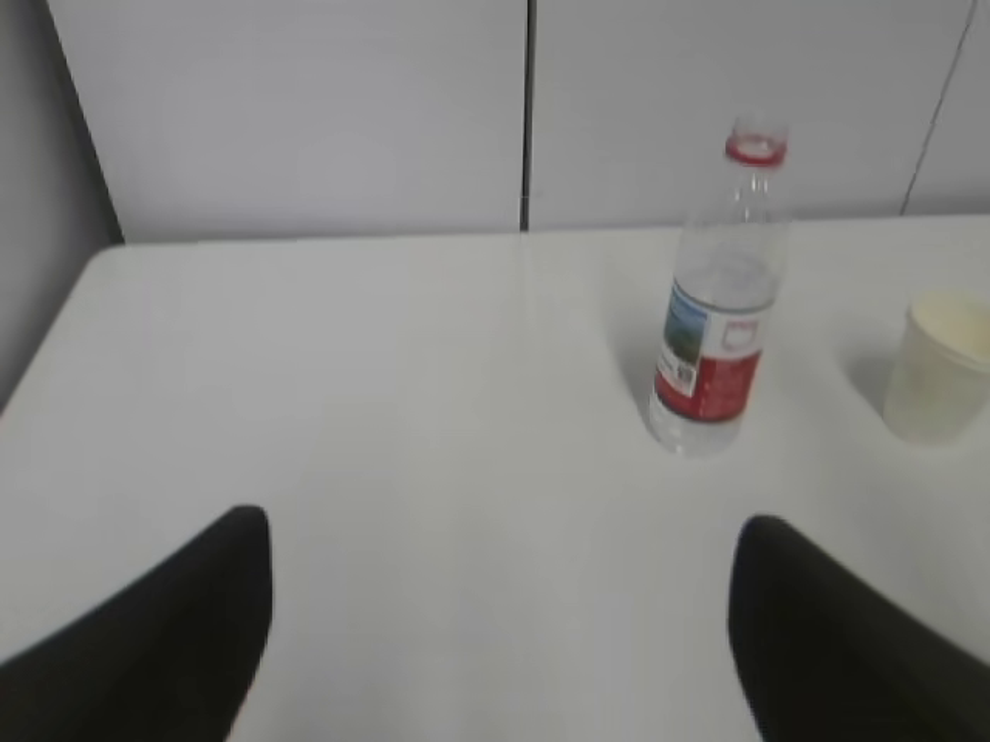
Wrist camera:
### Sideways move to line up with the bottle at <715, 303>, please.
right 4.9 inches

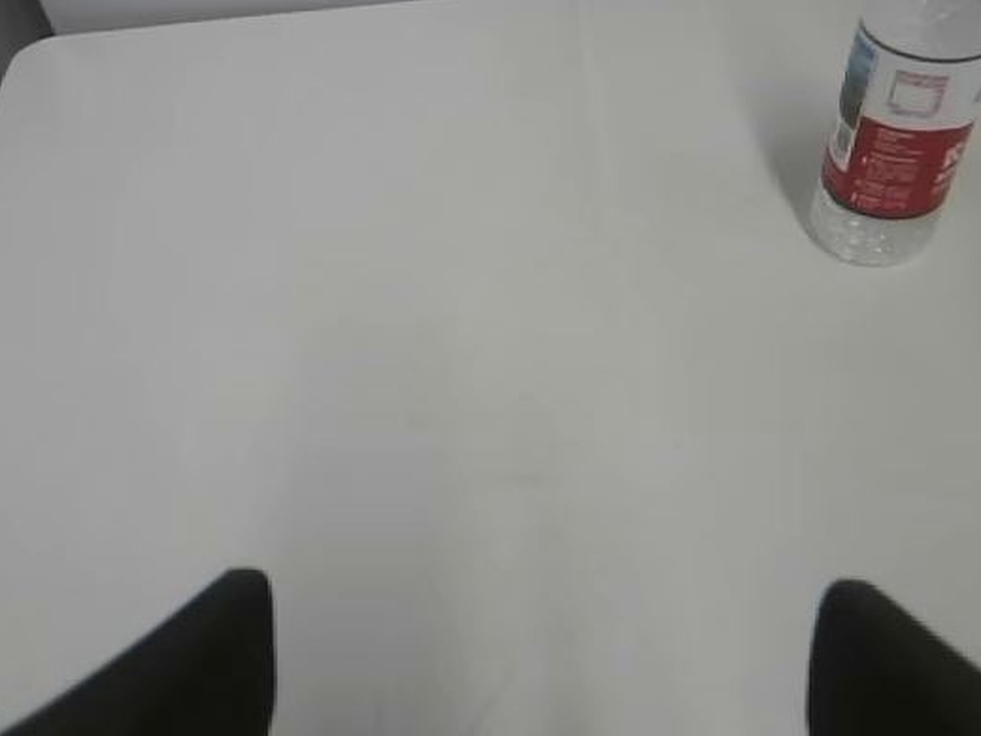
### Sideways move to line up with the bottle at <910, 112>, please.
right 6.3 inches

